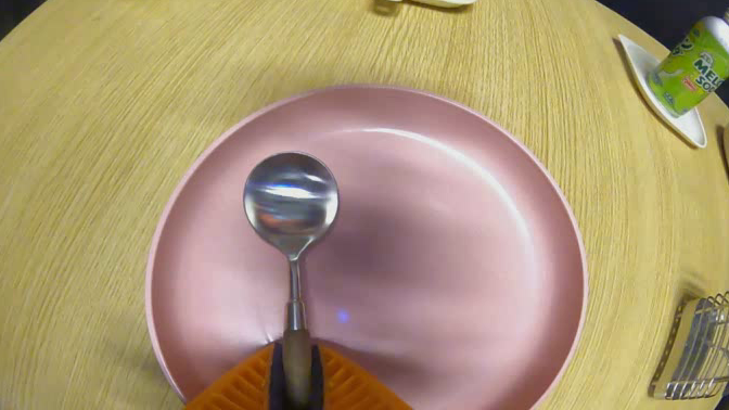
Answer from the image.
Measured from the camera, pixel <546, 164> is 0.220 m away.
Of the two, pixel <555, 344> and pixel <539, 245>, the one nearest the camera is pixel <555, 344>.
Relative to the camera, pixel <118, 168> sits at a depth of 0.176 m.
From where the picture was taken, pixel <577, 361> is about 0.174 m away.
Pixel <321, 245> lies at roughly 0.171 m from the camera.
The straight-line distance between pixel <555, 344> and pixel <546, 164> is 0.132 m.
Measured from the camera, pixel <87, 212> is 0.163 m away.
